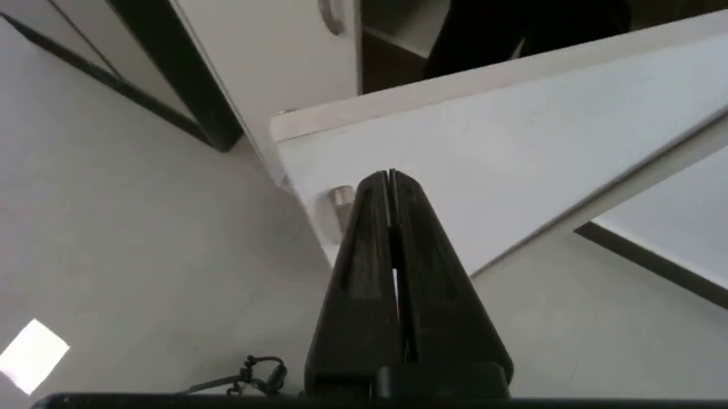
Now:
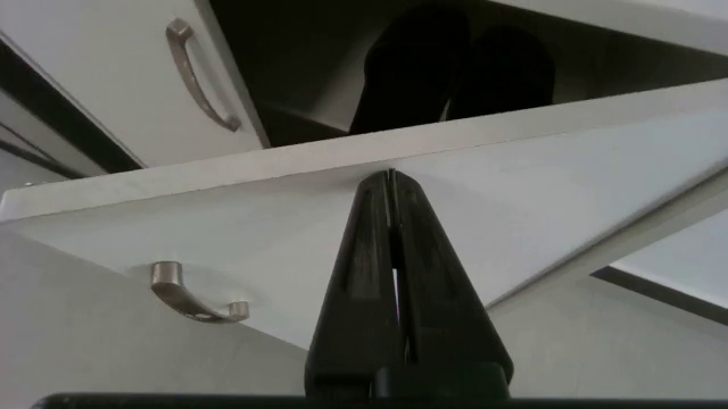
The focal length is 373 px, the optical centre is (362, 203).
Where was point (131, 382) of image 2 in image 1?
[167, 277]
